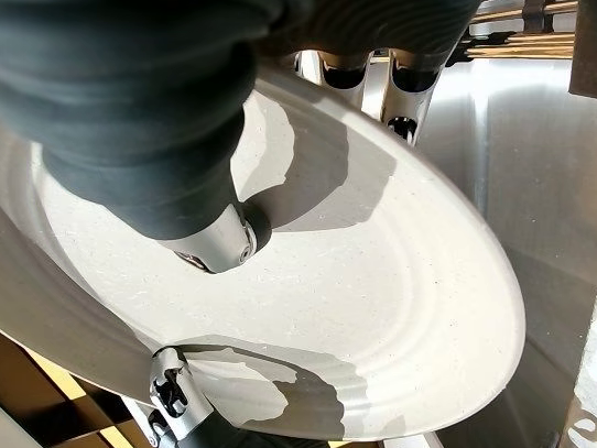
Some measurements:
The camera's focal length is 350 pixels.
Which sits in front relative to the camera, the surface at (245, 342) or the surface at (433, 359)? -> The surface at (433, 359).
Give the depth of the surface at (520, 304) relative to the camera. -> Approximately 11.8 cm.
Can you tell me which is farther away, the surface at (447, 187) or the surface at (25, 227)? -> The surface at (25, 227).
